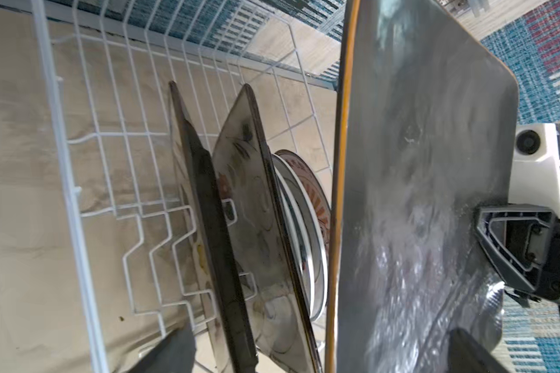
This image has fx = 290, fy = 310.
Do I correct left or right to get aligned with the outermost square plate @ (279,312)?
left
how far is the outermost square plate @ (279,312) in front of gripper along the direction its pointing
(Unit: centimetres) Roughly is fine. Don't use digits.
twelve centimetres
